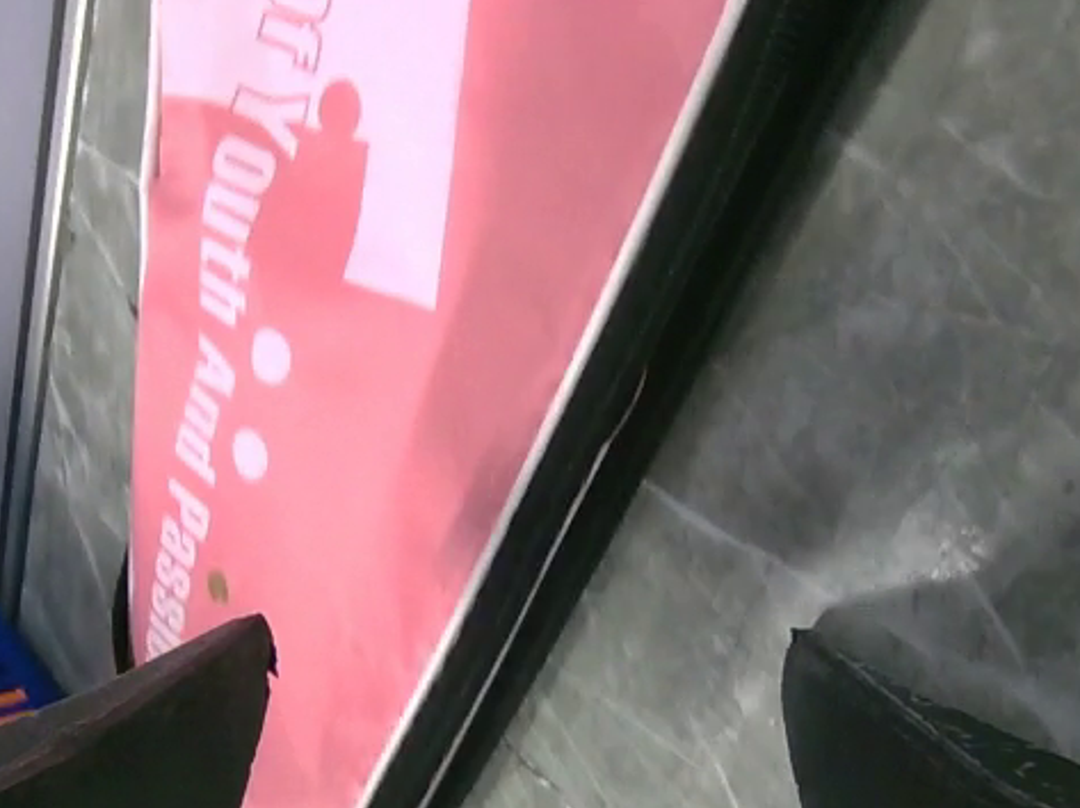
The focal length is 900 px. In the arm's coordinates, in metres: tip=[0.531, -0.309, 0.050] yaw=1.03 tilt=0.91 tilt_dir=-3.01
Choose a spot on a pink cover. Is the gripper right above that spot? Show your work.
Pink cover: pixel (405, 181)
Spot straight below the gripper: (631, 605)
Gap right in the picture ~ -0.040 m
Gap up in the picture ~ 0.079 m
Picture right, in the arm's axes = (cos(yaw), sin(yaw)) = (cos(1.03), sin(1.03)) = (0.515, 0.857)
Picture up, in the arm's axes = (-sin(yaw), cos(yaw)) = (-0.857, 0.515)
Move = gap right * picture right + gap up * picture up = -0.040 * (0.515, 0.857) + 0.079 * (-0.857, 0.515) = (-0.088, 0.006) m
Goal = tip + move = (0.531, -0.309) + (-0.088, 0.006) = (0.443, -0.303) m
Length of the move = sqrt((-0.088)**2 + 0.006**2) = 0.088 m
Lined up (within 0.02 m)? 0.088 >= 0.02, so no
